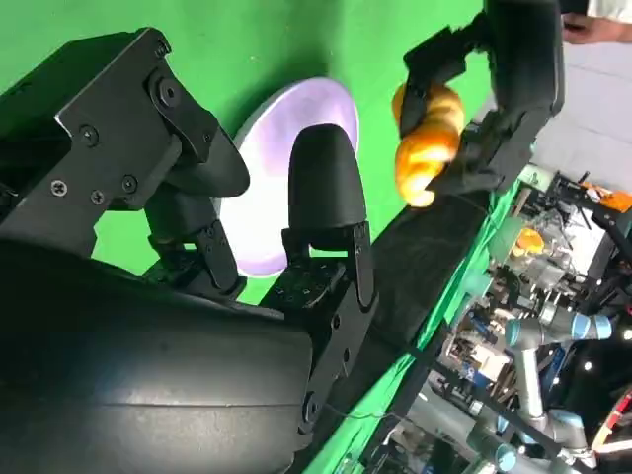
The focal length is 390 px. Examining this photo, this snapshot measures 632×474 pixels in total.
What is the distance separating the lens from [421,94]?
27.5 centimetres

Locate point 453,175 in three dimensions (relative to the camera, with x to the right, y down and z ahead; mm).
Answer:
(95, -41, 266)

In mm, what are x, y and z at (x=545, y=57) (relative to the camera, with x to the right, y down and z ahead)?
(131, -101, 217)

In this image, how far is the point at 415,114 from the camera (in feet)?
0.923

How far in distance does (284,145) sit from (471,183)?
0.173 metres

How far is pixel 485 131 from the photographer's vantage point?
0.256m

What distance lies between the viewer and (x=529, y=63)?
22.0 cm

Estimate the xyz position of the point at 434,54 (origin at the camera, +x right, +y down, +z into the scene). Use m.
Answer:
(0.083, -0.125, 0.266)

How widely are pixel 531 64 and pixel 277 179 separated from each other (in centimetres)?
22.8

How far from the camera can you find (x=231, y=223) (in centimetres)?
34.6

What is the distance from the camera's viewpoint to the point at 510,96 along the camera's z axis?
23.2 centimetres

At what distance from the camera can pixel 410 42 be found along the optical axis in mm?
449

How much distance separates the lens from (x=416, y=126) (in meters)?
0.284

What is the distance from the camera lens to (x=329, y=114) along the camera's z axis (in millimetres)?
381
